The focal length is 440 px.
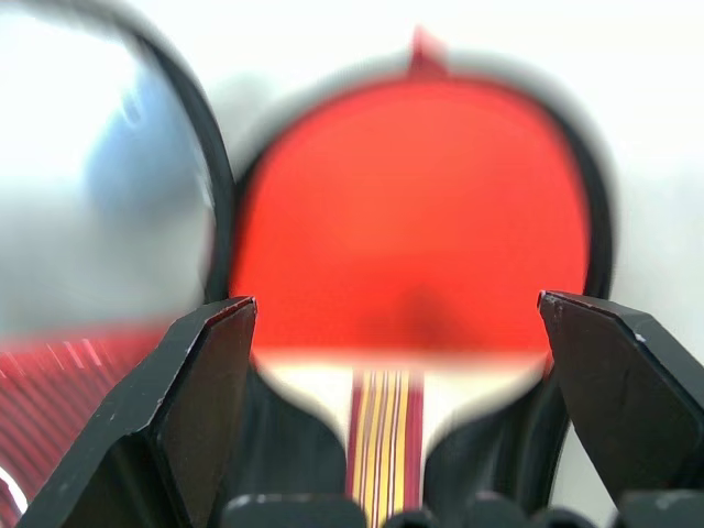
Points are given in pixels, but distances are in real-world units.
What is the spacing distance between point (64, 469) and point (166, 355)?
0.02 m

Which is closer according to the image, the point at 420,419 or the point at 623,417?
the point at 623,417

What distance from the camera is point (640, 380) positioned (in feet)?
0.23

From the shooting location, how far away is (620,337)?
73mm

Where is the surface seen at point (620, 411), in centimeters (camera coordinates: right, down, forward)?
(4.7, 2.6, 7.4)

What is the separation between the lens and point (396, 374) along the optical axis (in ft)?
0.53

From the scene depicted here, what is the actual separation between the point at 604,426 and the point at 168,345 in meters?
0.08

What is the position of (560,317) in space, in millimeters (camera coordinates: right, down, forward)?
(47, 12, 94)

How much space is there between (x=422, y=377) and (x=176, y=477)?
111mm

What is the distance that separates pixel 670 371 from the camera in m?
0.07

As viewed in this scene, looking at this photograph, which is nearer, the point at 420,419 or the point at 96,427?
the point at 96,427

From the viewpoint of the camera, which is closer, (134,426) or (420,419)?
(134,426)

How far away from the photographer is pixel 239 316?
92 millimetres

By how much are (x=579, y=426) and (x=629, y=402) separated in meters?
0.02

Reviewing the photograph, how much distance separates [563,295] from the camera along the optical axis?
0.10 m

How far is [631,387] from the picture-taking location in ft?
0.23

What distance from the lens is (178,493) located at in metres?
0.06

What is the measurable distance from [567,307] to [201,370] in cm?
7.4

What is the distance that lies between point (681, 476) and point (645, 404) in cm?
1.1

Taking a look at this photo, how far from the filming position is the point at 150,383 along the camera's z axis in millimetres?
64

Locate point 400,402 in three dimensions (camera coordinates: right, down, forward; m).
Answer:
(0.021, 0.053, 0.166)
